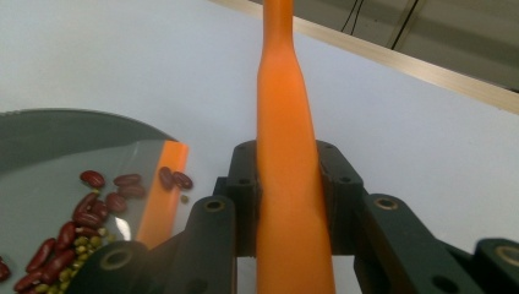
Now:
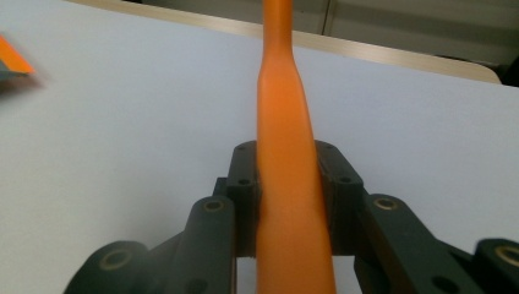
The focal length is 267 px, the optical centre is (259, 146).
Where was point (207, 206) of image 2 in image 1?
on the gripper
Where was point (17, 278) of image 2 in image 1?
out of view
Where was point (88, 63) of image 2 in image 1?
[214, 69]
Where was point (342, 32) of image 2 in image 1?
[414, 49]
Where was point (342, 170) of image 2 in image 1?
on the gripper
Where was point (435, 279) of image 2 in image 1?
on the gripper
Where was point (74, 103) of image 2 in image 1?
[210, 122]
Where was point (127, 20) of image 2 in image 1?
[243, 20]
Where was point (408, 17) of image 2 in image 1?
[497, 45]
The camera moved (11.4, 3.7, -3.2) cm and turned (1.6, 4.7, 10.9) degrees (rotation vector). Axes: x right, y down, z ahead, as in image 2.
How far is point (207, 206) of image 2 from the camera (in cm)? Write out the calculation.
Same point in image 1: it moves with the camera, so can't triangulate
Depth ≈ 7.3 cm
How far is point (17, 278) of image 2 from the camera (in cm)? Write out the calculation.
Same point in image 1: out of view, so can't triangulate
Depth ≈ 14.1 cm
